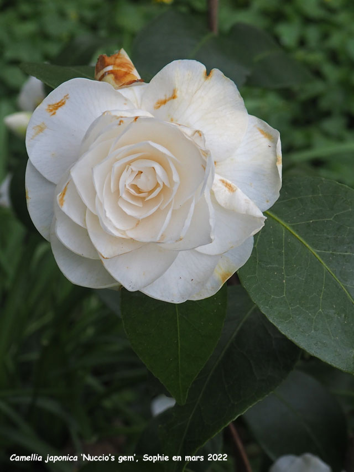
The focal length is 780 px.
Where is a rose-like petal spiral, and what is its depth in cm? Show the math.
Pixel: (152, 181)
Opposite edges: (26, 179), (280, 183)
Span in pixels = √((280 − 26)² + (183 − 179)²) = 254 px
Real span ≈ 8.2 cm
Distance = focal length × real span / span in pixels = 780 × 8.2 / 254 = 25.2 cm
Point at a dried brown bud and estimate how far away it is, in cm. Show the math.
Pixel: (116, 70)
Opposite edges: (96, 63), (143, 81)
Span in pixels = √((143 − 96)² + (81 − 63)²) = 50 px
Real span ≈ 1.7 cm
Distance = focal length × real span / span in pixels = 780 × 1.7 / 50 = 26.5 cm
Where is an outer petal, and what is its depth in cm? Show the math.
Pixel: (67, 123)
Opposite edges: (32, 164), (101, 82)
Span in pixels = √((101 − 32)² + (164 − 82)²) = 107 px
Real span ≈ 3.4 cm
Distance = focal length × real span / span in pixels = 780 × 3.4 / 107 = 24.8 cm
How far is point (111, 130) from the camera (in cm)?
23.8
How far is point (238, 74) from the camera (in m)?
0.38
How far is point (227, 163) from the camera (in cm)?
25.8
